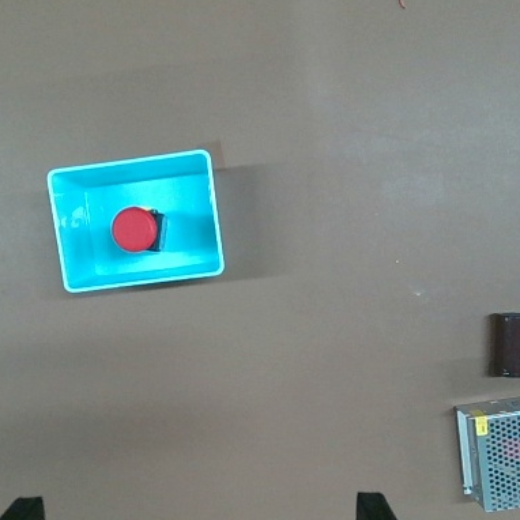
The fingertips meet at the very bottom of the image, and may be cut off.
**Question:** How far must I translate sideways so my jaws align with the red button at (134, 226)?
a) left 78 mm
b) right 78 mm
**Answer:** a) left 78 mm

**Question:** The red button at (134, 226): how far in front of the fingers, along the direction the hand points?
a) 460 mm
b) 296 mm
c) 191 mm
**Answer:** b) 296 mm

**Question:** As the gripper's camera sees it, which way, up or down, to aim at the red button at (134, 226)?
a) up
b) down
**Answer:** a) up

